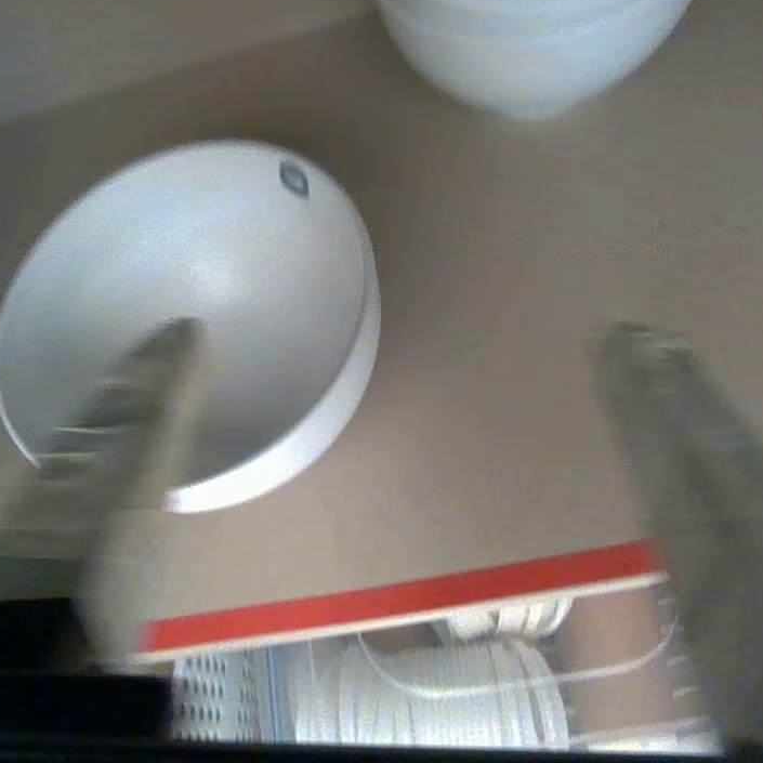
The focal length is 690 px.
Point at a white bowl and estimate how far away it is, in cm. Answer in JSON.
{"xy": [219, 236], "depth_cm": 24.3}
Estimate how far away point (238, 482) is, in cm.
19.6
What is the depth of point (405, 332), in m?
0.254
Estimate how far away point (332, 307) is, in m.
0.224
